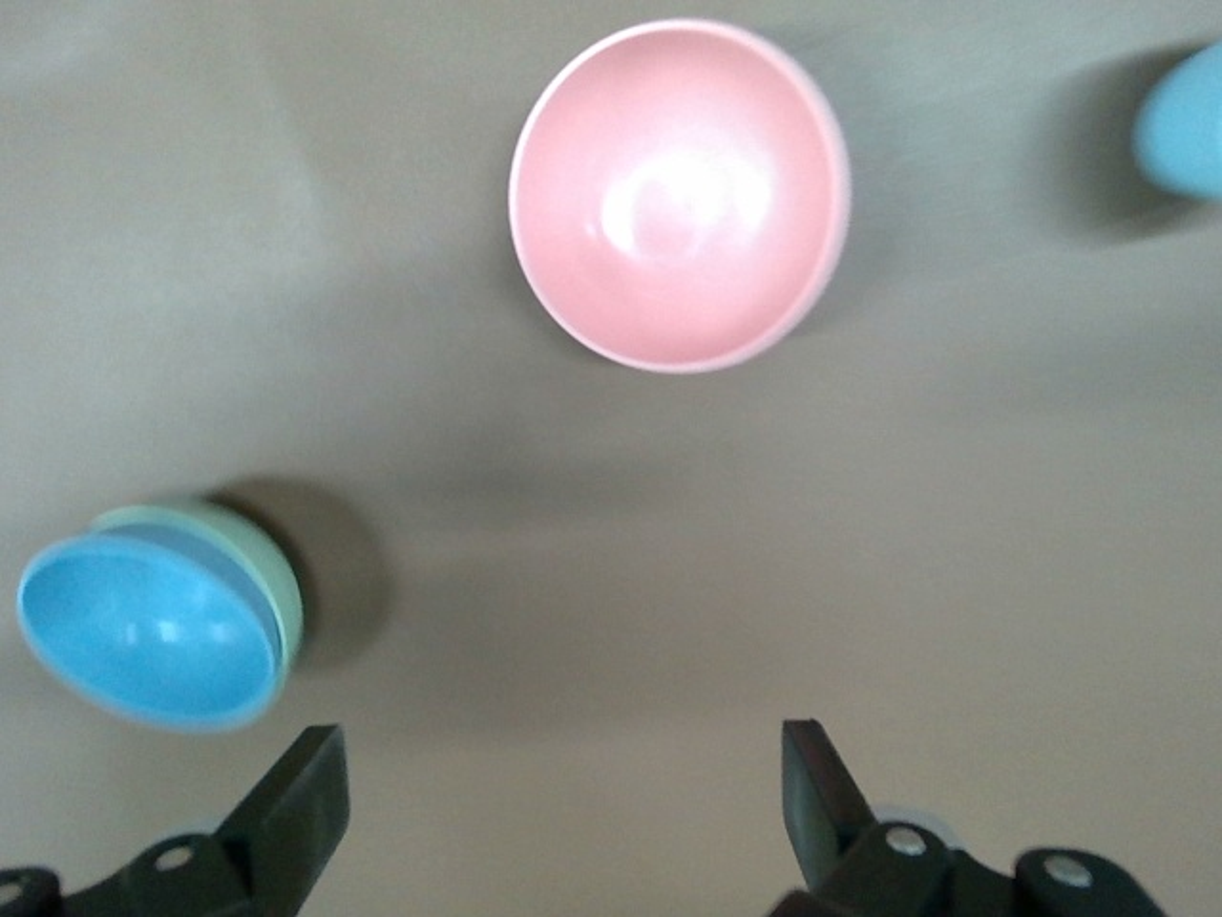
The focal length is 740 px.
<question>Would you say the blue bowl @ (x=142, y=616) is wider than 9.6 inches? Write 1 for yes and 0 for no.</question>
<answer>0</answer>
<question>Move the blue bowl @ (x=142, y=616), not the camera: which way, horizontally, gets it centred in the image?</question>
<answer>right</answer>
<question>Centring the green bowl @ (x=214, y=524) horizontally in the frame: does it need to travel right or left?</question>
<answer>right</answer>
